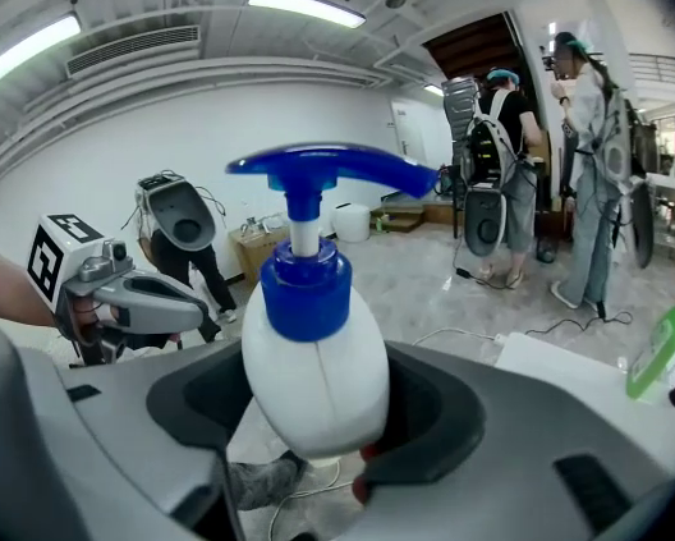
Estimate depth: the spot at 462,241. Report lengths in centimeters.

214.6 cm

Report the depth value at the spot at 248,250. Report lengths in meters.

1.596 m

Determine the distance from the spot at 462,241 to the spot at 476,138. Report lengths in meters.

1.445 m

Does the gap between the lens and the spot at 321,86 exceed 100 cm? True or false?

true

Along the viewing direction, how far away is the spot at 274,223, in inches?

71.6 in

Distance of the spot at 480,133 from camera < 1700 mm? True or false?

true

